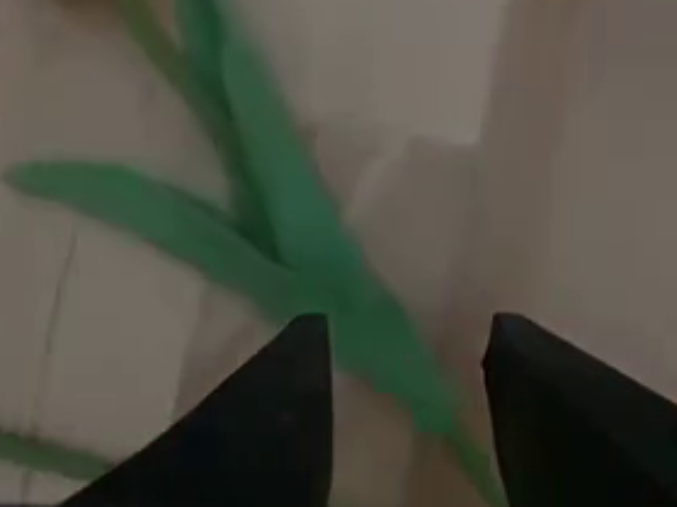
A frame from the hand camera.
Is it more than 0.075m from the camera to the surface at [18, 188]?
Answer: Yes.
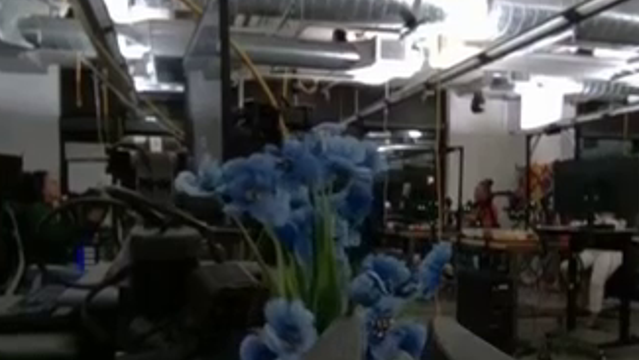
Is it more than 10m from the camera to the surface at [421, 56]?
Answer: No.
